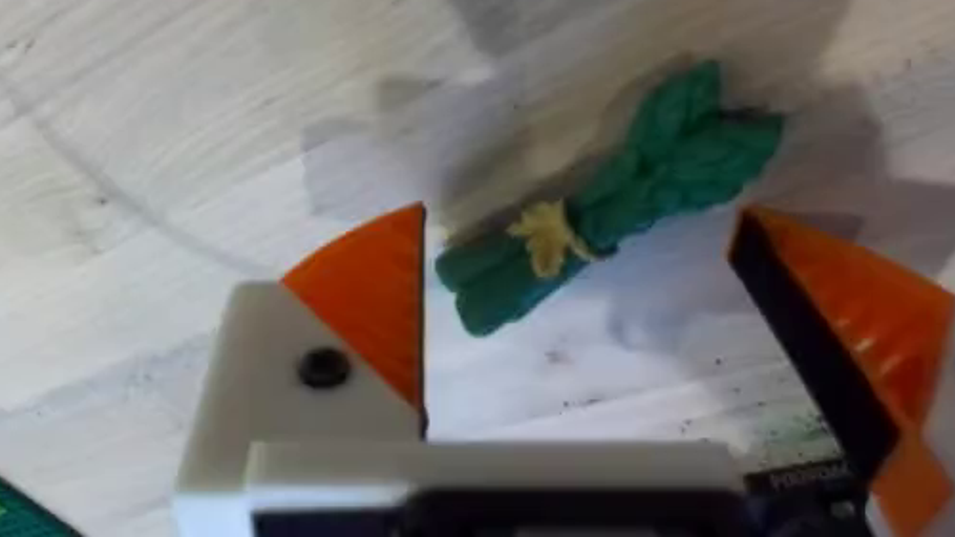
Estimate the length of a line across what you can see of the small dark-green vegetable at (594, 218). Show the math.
Actual span ≈ 9.3 cm
Opposite edges: (461, 322), (736, 109)
Span in the image = √((736 − 461)² + (322 − 109)²) = 348 px
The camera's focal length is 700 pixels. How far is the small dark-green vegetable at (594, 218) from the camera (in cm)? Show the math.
Distance = focal length × actual span / span in the image = 700 × 9.3 / 348 = 18.7 cm
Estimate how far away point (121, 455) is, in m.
0.33
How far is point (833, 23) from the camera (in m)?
0.16
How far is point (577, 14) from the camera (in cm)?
16.8
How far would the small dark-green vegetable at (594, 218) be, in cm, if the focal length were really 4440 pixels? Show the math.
Distance = focal length × actual span / span in the image = 4440 × 9.3 / 348 = 118.7 cm
